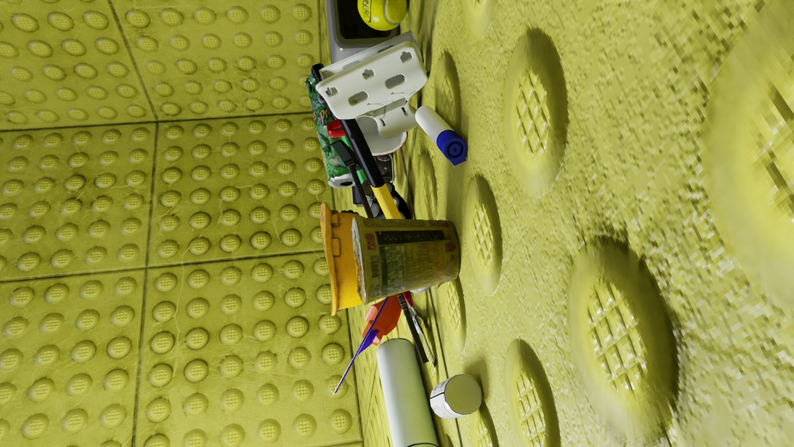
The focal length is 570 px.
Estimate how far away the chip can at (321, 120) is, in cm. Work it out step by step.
Edge pixels: (314, 66), (342, 188)
True span parallel to the image plane ≈ 23.5 cm
Span in the image = √((342 - 314)² + (188 - 66)²) = 125 px
Distance from the camera = focal length · true span / span in the image = 570 · 23.5 / 125 = 107.2 cm
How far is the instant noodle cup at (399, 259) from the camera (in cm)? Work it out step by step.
Edge pixels: (355, 259), (460, 259)
True span parallel to the image plane ≈ 11.7 cm
Span in the image = 460 - 355 = 105 px
Distance from the camera = focal length · true span / span in the image = 570 · 11.7 / 105 = 63.5 cm
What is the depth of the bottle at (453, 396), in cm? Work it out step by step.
Edge pixels: (430, 396), (482, 396)
True span parallel to the image plane ≈ 5.7 cm
Span in the image = 482 - 430 = 52 px
Distance from the camera = focal length · true span / span in the image = 570 · 5.7 / 52 = 62.5 cm
